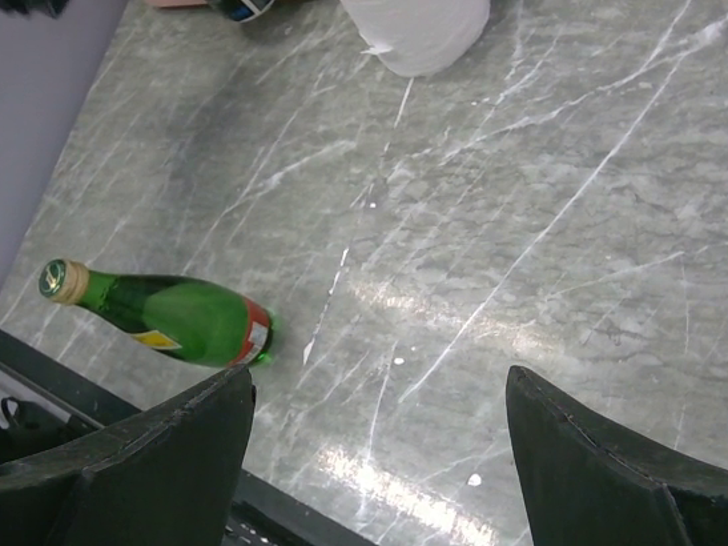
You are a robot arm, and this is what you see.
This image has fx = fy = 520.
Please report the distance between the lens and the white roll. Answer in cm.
42.9 cm.
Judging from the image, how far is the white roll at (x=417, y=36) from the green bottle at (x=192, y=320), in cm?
29.1 cm.
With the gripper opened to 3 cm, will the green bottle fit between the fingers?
No.
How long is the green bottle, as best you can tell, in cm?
18.3 cm.
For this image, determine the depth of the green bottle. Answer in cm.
39.2 cm.
